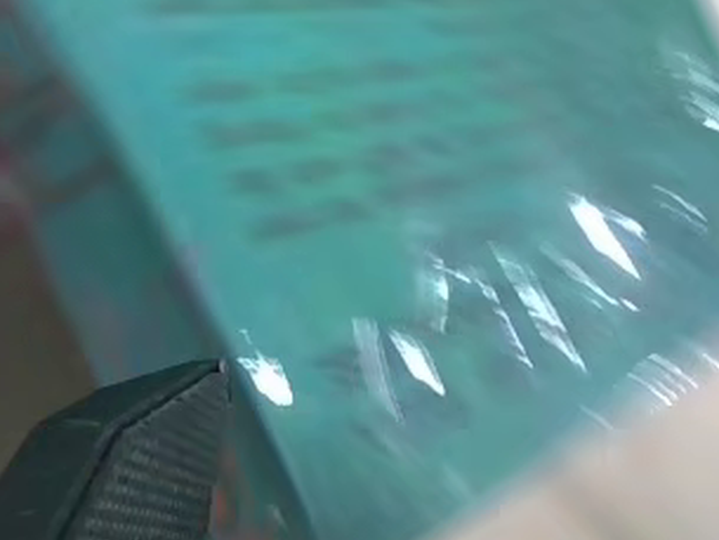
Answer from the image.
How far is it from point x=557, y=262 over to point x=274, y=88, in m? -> 0.054 m
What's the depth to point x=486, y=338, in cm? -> 13.6 cm
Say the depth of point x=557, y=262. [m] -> 0.152 m
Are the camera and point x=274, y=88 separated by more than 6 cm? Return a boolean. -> True
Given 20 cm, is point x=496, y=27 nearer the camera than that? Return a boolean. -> True
